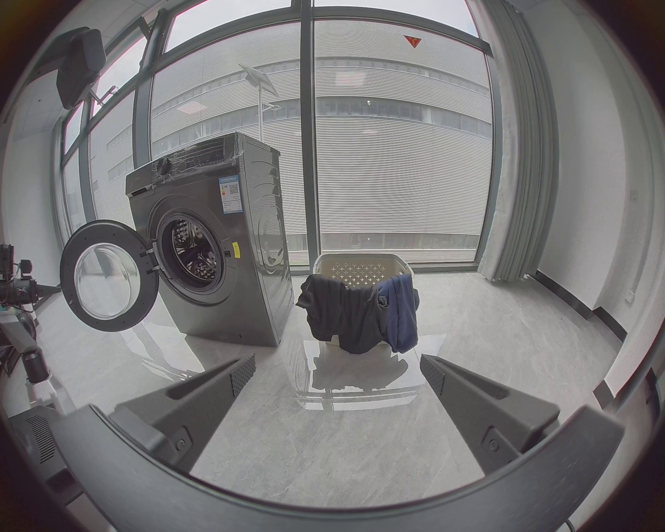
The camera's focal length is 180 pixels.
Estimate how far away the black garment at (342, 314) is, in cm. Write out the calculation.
Actual size ≈ 31.1 cm
Edges: (297, 305), (386, 324)
Size in pixels = √((386 − 297)² + (324 − 305)²) = 91 px
Depth = focal length × actual size ÷ size in pixels = 180 × 31.1 ÷ 91 = 61.5 cm
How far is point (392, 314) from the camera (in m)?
0.583
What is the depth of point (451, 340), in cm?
73.1
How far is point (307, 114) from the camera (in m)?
0.851
